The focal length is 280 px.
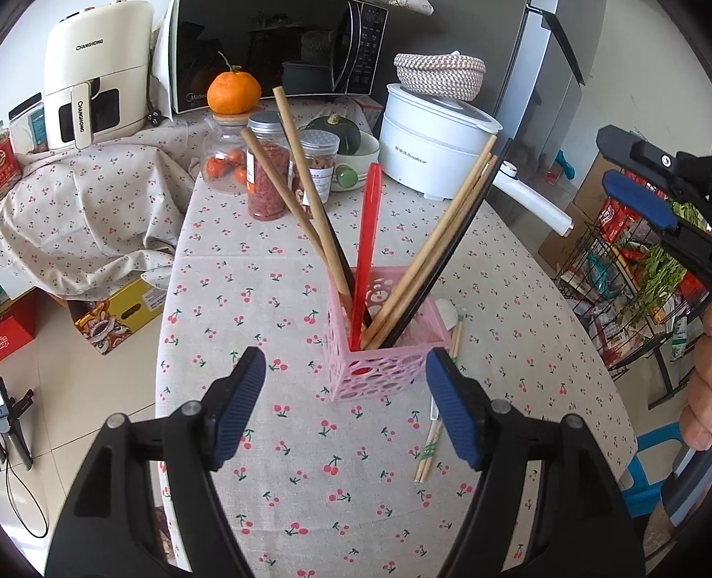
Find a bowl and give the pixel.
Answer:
[363, 162]

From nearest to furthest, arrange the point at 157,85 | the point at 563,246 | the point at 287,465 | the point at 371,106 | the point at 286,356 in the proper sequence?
1. the point at 287,465
2. the point at 286,356
3. the point at 157,85
4. the point at 371,106
5. the point at 563,246

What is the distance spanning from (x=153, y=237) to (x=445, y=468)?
23.68 inches

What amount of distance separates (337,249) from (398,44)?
2.597 feet

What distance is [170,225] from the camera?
1.480 feet

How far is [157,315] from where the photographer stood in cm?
54.6

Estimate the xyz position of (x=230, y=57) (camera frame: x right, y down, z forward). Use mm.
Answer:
(-209, -391, 314)

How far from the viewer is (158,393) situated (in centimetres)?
19.9

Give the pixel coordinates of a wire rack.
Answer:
(630, 286)

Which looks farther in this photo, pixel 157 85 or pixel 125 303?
pixel 125 303

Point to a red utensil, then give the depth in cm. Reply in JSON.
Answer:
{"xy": [366, 249], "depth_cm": 18.7}

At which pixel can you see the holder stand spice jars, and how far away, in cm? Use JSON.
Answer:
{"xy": [264, 197], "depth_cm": 33.9}

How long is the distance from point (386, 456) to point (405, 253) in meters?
0.27

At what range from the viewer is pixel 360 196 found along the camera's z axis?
17.96 inches

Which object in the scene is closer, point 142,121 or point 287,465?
point 287,465

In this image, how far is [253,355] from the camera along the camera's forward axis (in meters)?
0.10

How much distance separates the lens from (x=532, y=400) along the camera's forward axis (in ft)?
0.86

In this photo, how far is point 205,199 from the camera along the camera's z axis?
375mm

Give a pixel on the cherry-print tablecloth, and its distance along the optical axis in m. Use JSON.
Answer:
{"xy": [266, 277], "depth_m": 0.308}

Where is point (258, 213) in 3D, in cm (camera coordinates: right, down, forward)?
(-13.6, -10.5, 36.2)

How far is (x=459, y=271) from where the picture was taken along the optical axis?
0.38 metres

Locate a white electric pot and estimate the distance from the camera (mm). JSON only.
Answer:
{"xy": [434, 145], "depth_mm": 408}

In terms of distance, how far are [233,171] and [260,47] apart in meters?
0.24
